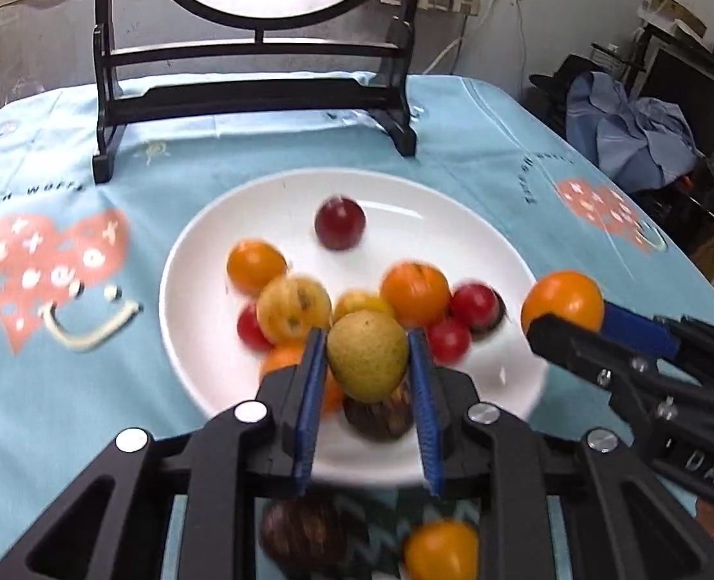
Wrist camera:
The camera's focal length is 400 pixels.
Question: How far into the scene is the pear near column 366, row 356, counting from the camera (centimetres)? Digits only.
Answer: 11

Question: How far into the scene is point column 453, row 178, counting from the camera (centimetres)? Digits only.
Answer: 41

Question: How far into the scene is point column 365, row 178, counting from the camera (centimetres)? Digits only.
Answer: 33

